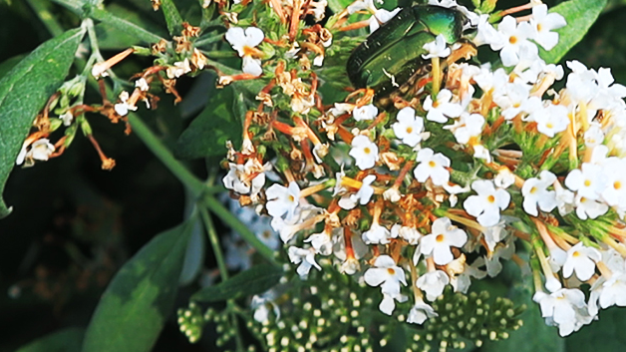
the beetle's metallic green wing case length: 1.9 cm.
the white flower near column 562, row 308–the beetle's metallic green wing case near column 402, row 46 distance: 4.8 cm.
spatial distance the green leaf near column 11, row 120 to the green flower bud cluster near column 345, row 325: 7.4 cm.
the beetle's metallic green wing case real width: 0.8 cm.
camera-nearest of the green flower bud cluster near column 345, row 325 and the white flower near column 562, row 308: The white flower.
